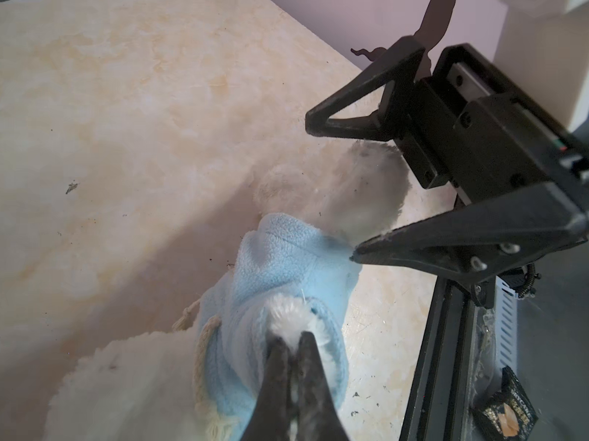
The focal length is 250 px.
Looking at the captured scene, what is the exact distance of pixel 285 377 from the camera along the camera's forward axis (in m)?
0.072

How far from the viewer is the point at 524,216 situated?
3.80 inches

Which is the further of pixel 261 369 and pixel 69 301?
pixel 69 301

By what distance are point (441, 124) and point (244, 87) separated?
1.131ft

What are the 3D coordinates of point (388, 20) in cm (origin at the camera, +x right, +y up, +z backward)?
(21.3, 42.3, -54.4)

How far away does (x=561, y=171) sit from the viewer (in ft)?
0.329

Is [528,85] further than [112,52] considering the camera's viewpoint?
No

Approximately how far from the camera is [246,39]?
1.543ft

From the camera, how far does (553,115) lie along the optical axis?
0.116 m

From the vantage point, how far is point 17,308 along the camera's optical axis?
0.201 meters

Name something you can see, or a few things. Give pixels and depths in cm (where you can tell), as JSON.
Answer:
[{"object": "bear", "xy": [362, 186]}, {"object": "shirt", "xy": [278, 259], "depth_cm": 14.1}]

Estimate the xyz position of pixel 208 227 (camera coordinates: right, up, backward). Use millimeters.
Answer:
(-99, -7, -284)

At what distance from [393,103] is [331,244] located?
0.326ft

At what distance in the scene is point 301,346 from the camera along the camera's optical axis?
0.085m

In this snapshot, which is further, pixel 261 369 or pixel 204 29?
pixel 204 29

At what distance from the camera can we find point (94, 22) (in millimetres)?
361

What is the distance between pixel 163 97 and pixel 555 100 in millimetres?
400

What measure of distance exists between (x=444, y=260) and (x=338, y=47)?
26.29 inches
